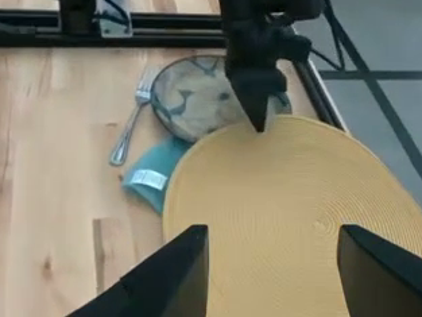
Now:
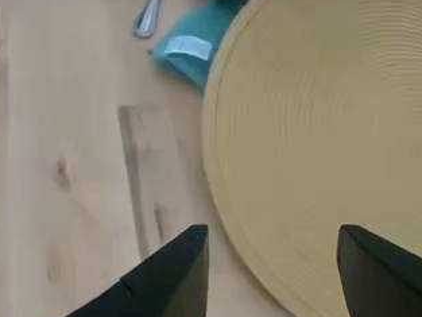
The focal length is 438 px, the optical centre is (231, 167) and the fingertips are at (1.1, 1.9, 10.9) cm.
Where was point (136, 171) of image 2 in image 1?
[102, 270]
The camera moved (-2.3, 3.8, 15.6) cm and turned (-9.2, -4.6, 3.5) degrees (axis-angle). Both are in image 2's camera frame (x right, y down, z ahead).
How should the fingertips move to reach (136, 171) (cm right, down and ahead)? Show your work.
Same point in image 1: (102, 270)
Lens distortion: small
Corrected for the turn = (102, 270) rotated by (9.2, 4.6, -3.5) degrees = (146, 203)
Parallax in y = 203 - 171 = 32 px
Pixels from centre = 203 - 167 = 36 px
Depth = (focal length × move down - pixels from centre × move ahead) / parallax = (438 × 3.8 - 36 × 15.6) / 32 = (1664.4 - 561.6) / 32 = 1102.8 / 32 = 34.5 cm
Right of the camera = (x - centre x) × depth / focal length = (136 - 231) × 34.5 / 438 = -7.5 cm
Down from the camera = (y - centre y) × depth / focal length = (171 - 167) × 34.5 / 438 = 0.3 cm
Offset = (right, down, depth) - fingertips = (-7.5, 0.3, 34.5) - (1.1, 1.9, 10.9) = (-8.6, -1.6, 23.6) cm
Between the fingers? no
